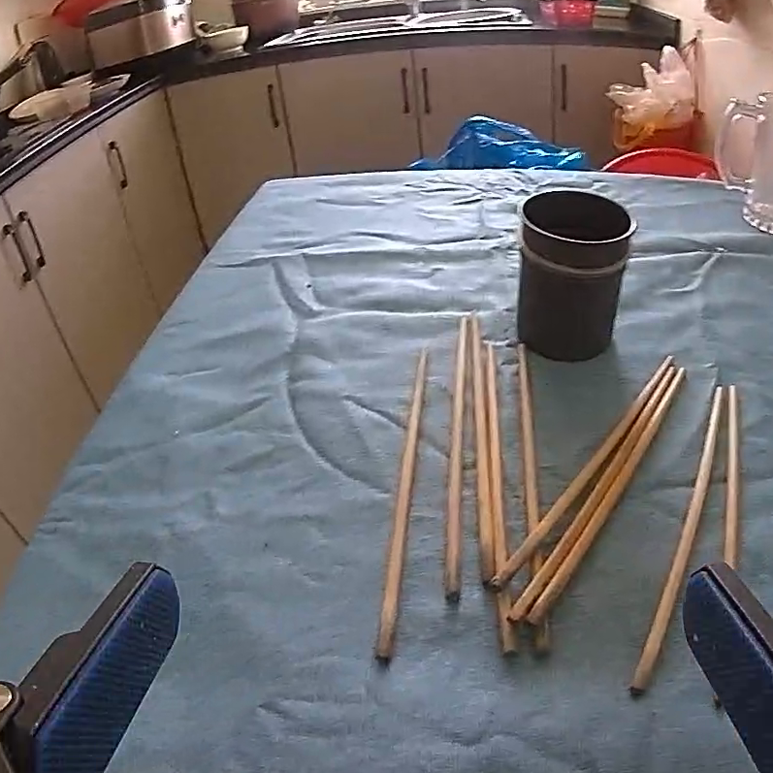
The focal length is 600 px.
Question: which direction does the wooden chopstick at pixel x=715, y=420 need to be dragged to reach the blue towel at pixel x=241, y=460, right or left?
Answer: left

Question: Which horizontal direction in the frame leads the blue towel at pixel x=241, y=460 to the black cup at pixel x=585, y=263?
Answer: right

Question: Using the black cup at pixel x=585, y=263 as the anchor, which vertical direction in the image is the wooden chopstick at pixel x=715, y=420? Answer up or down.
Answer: down

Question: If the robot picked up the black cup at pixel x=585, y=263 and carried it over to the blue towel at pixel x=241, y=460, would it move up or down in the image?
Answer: down

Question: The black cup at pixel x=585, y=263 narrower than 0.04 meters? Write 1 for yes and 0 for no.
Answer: 0

